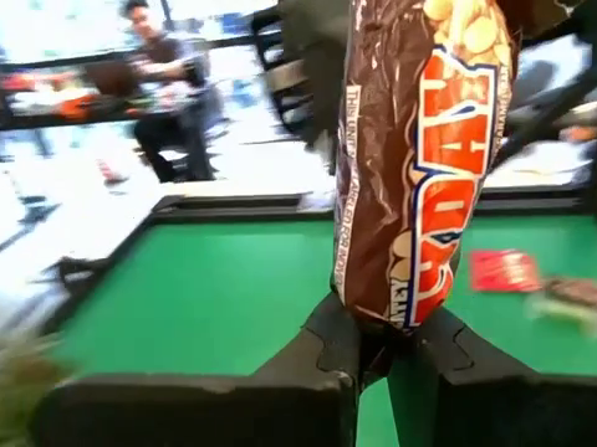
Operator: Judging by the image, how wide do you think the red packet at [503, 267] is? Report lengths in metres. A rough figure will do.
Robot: Around 0.08 metres
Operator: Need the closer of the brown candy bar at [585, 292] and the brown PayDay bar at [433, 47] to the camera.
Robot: The brown PayDay bar
